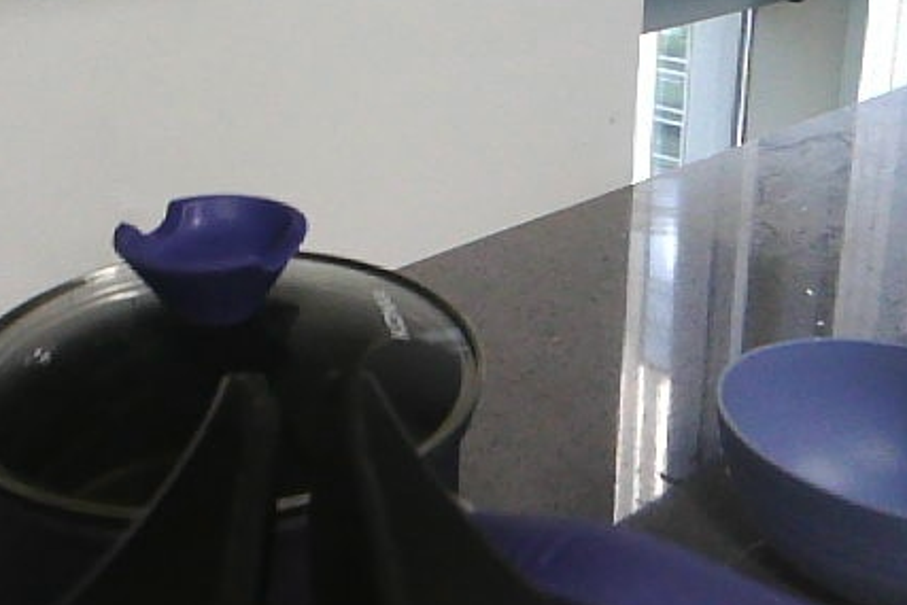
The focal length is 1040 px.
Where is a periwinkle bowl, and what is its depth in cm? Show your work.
Location: (848, 438)
Endpoints: (848, 340), (848, 599)
Span in the image = 599 - 340 = 259 px
Real span ~ 11.8 cm
Depth = focal length * real span / span in the image = 1040 * 11.8 / 259 = 47.4 cm
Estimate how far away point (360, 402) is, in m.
0.10
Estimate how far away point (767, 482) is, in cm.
42.2
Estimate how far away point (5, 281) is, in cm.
57.3
